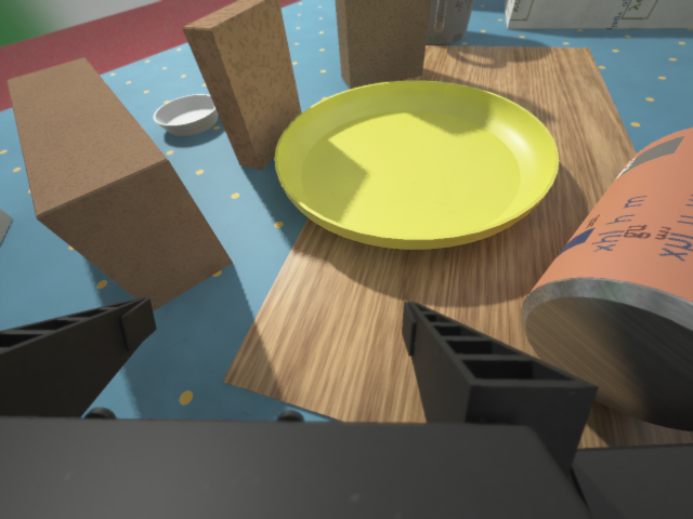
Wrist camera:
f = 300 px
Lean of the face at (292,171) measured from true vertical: 52°
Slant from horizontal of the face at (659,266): 21°
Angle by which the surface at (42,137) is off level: 0°
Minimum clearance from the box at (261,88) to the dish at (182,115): 6.1 cm
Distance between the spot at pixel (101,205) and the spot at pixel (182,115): 23.6 cm
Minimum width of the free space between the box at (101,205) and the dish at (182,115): 2.1 cm
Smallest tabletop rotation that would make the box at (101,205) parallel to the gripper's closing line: 50°
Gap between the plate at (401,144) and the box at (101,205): 4.9 cm
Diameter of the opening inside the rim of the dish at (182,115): 5.9 cm
